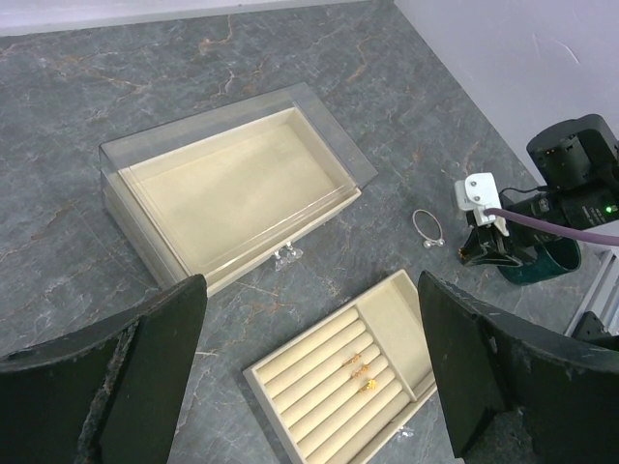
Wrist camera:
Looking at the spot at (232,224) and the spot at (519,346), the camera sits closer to the spot at (519,346).
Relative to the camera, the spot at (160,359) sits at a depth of 10 cm.
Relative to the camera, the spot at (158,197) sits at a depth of 36 cm.
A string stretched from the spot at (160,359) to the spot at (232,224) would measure 29 cm.
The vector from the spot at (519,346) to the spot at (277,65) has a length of 58 cm.
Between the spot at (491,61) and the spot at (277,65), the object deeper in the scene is the spot at (491,61).
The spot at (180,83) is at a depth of 48 cm.
